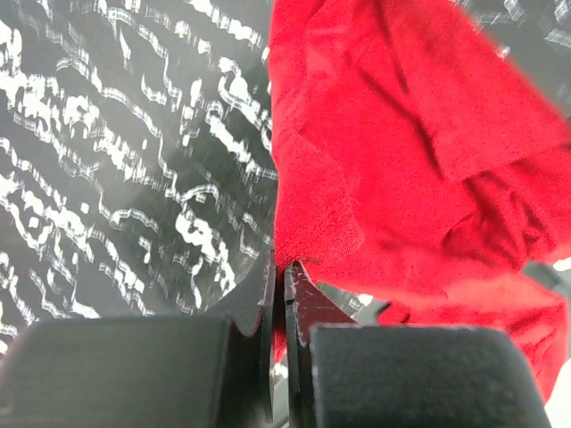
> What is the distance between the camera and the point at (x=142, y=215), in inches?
15.1 in
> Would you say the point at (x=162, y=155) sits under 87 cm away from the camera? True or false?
true
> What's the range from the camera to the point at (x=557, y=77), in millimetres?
324 mm
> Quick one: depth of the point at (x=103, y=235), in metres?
0.391 m
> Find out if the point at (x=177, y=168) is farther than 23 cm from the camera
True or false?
true
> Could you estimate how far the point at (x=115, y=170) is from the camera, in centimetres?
38.9 cm
